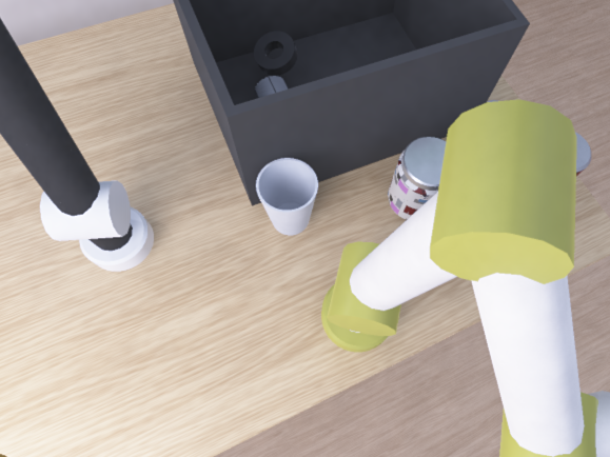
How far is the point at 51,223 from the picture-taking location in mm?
546

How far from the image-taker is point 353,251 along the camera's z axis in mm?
487

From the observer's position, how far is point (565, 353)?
288 millimetres

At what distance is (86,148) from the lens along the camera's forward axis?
74.1 centimetres

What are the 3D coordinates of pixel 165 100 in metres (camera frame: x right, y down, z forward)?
(-0.232, -0.216, 0.778)

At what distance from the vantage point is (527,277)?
25.2cm

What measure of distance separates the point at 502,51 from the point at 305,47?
36.7 centimetres

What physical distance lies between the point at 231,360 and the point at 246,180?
0.246 m

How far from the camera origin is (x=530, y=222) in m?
0.212

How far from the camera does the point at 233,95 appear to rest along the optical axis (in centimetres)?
77.8

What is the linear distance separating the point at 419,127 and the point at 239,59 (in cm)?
35.1

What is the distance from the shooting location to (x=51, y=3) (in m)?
0.881

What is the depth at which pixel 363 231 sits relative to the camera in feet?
2.225

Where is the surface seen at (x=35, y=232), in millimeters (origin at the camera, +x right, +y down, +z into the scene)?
(-392, 6, 686)

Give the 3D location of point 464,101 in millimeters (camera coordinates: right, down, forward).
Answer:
(242, -193, 661)
